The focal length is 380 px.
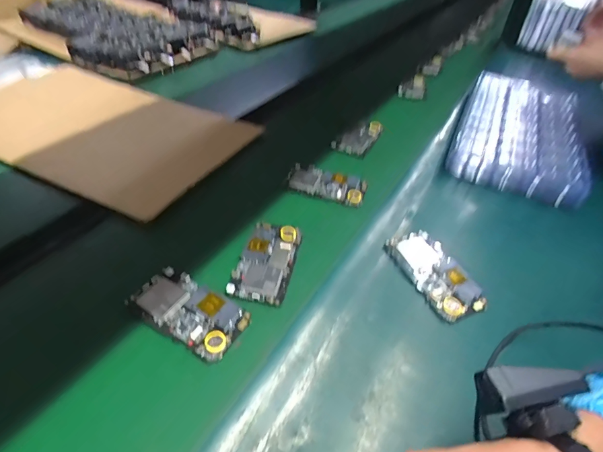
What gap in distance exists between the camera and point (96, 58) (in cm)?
86.0

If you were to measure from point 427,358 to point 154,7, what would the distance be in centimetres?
137.6

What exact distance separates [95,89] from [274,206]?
513 mm

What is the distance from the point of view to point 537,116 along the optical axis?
2.349ft

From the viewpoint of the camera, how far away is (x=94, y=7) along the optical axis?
1090mm

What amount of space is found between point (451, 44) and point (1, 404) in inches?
55.35

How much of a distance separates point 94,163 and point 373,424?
1.847 feet

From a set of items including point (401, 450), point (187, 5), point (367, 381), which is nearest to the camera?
point (401, 450)

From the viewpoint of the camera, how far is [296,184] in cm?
58.7

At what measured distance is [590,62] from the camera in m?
0.817

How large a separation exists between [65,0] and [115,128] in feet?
2.555

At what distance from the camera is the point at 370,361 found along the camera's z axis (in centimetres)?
37.8

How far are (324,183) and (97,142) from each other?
375 millimetres

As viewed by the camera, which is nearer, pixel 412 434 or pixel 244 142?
pixel 412 434

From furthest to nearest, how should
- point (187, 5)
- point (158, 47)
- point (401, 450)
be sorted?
1. point (187, 5)
2. point (158, 47)
3. point (401, 450)

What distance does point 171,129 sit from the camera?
0.681m

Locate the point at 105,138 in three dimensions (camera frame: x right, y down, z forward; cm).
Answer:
(-32.1, -14.4, 62.7)

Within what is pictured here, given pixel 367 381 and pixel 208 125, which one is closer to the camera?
pixel 367 381

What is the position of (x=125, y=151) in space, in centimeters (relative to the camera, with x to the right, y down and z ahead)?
(-29.8, -12.6, 64.8)

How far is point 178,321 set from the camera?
0.394m

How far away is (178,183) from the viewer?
0.696 metres

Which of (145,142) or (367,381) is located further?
(145,142)

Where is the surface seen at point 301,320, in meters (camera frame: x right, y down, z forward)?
(0.001, 0.101, 0.404)
